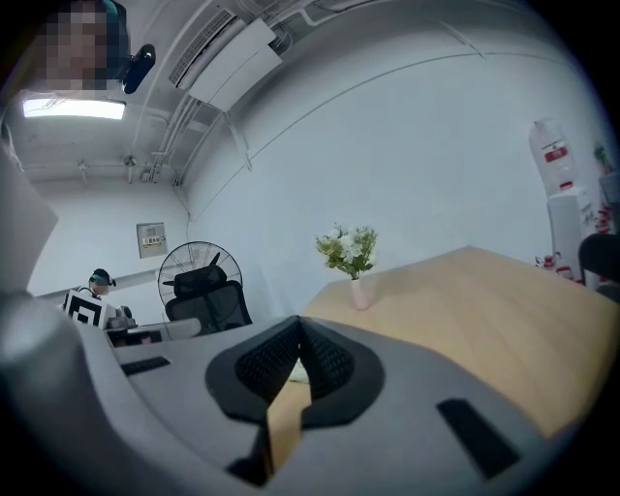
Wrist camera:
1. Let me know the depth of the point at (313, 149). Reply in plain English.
Maybe 101.7 centimeters.
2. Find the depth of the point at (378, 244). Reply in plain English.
Roughly 88.9 centimeters from the viewpoint.
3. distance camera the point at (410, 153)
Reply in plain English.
Close to 70.7 centimeters.
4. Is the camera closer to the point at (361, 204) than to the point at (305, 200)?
Yep.
